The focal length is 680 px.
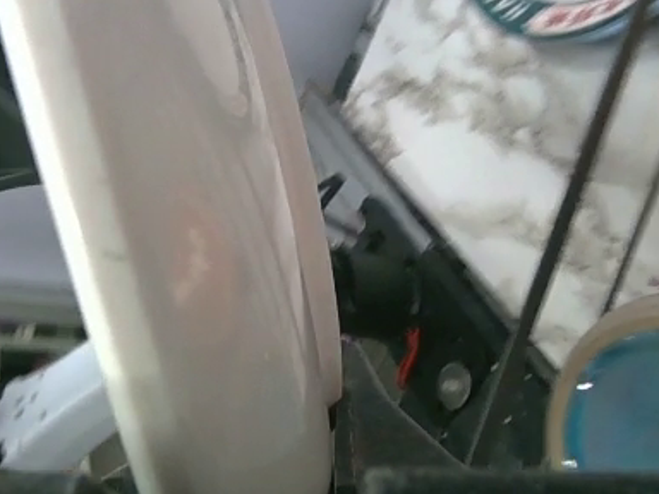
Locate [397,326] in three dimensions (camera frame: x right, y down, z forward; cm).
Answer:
(4.8, 5.6, 47.1)

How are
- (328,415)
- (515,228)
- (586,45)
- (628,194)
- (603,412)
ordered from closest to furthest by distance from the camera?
(328,415) < (603,412) < (628,194) < (586,45) < (515,228)

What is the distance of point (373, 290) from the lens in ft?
1.496

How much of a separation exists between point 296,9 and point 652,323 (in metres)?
0.538

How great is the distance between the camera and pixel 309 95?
0.692m

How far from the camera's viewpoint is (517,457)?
0.390 meters

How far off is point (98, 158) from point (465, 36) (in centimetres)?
46.2

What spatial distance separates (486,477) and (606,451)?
6.80 inches

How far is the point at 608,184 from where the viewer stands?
365mm

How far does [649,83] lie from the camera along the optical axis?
0.350 m

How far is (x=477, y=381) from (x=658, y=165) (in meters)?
0.165

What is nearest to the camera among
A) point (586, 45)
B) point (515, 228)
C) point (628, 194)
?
point (628, 194)

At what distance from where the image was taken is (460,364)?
43.3 cm

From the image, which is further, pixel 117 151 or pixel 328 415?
pixel 328 415

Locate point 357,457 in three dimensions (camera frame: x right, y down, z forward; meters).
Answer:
(0.003, 0.026, 0.082)

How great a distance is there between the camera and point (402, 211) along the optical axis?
0.529 meters

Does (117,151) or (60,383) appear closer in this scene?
(117,151)

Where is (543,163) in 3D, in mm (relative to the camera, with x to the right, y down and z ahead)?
(129, -50, 407)

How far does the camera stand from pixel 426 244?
0.496 m

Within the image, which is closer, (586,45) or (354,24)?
(586,45)

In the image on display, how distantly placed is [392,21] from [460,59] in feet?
0.369

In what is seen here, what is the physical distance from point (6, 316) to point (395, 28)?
0.434m

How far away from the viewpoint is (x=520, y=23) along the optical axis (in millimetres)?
392
